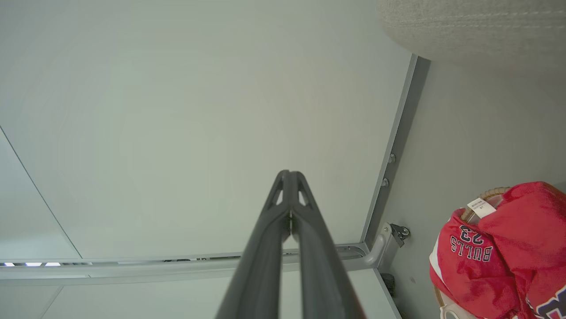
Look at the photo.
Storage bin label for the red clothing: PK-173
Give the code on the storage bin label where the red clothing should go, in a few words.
Bin PK-173
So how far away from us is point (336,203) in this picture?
The estimated depth of point (336,203) from the camera is 83.6cm.
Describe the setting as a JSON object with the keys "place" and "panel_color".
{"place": "indoors", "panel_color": "white"}
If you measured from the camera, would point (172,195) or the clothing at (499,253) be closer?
Of point (172,195) and the clothing at (499,253), the one in front from the camera's view is the clothing at (499,253).
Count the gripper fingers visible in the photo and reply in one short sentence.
There are two gripper fingers visible.
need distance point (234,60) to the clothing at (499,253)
From point (234,60) to the clothing at (499,253) it is 67.8cm.
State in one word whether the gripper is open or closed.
Closed
